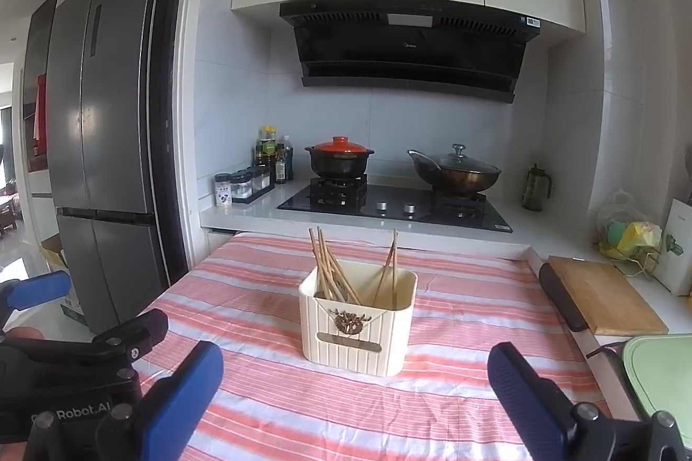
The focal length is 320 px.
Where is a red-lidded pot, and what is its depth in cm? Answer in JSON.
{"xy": [338, 158], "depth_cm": 106.4}
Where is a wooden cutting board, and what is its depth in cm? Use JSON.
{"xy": [610, 305], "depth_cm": 48.3}
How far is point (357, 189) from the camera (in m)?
1.12
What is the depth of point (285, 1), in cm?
83.2
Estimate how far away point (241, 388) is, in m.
0.41
